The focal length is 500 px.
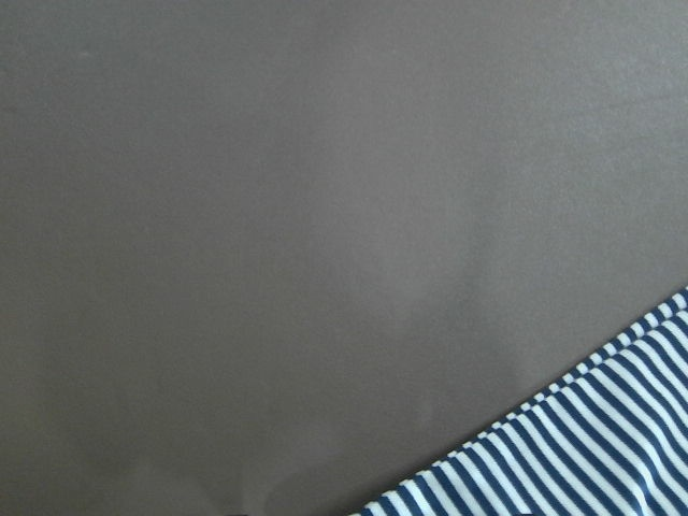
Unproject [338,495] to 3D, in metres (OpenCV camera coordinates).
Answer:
(-0.002, 0.078, 0.166)

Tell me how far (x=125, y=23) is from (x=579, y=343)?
201 millimetres

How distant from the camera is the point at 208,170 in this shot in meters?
0.178

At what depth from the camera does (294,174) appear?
0.179 metres

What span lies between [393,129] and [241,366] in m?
0.100

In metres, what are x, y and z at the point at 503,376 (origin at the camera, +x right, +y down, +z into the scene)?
(0.055, 0.040, 0.173)

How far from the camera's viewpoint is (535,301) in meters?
0.176

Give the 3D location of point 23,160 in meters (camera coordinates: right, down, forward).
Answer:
(-0.113, -0.035, 0.176)

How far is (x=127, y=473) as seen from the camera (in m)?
0.165

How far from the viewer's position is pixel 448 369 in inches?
6.78

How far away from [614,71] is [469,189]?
0.239 ft

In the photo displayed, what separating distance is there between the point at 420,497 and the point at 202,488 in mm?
71

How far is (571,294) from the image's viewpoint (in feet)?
0.580

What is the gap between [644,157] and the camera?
0.602 ft

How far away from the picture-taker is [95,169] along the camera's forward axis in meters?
0.177

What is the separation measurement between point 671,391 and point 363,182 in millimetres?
126

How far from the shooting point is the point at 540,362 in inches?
6.84

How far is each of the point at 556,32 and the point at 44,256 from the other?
0.203m
